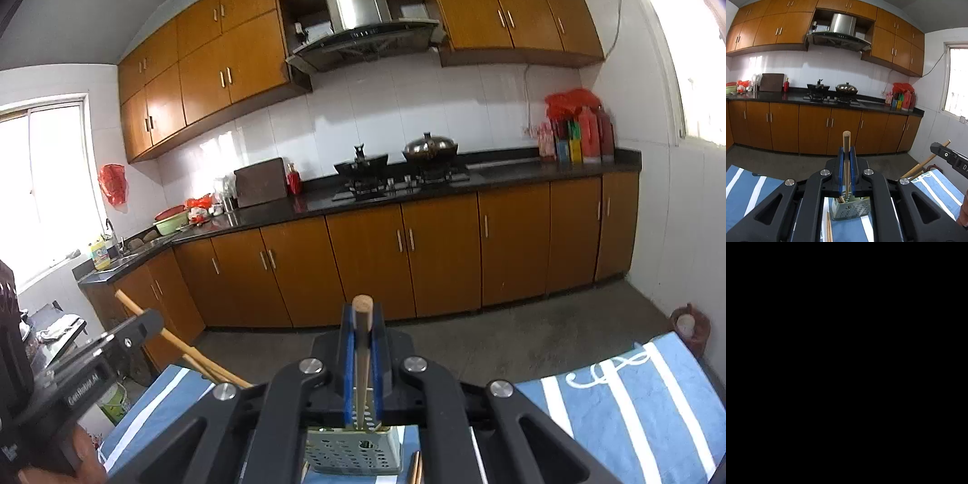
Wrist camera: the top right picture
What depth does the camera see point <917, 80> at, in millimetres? ~1833 millimetres.
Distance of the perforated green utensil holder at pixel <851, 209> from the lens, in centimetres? ~24.8 centimetres.
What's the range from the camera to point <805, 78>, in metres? ~1.637 metres.
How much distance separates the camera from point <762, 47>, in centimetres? ~104.5 centimetres.
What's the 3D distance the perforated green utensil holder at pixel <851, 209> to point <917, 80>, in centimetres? ~233.6 centimetres.
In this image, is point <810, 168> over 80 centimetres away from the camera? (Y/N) Y.
